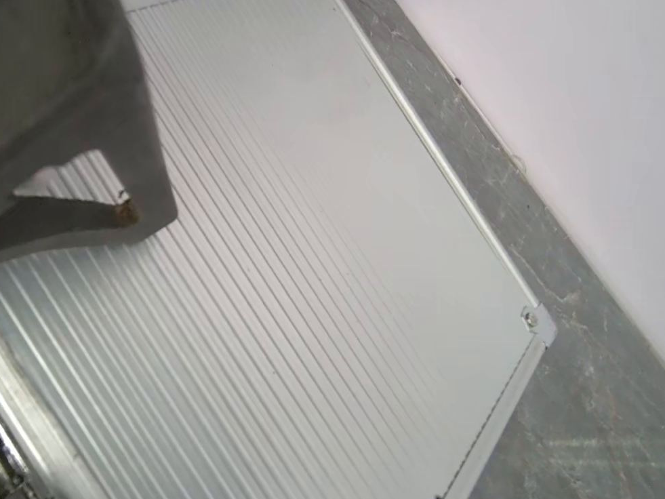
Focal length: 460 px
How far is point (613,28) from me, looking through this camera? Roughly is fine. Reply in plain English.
Maybe 387 mm.
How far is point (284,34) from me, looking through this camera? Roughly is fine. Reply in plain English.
Maybe 276 mm.
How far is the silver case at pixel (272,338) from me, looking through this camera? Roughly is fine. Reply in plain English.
Maybe 186 mm.
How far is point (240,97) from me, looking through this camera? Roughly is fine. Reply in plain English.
Maybe 229 mm.
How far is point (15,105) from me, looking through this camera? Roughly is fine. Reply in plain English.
Maybe 50 mm.
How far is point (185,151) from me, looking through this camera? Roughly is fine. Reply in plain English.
Maybe 189 mm.
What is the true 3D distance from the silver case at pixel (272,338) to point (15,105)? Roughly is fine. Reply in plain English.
It's about 146 mm.
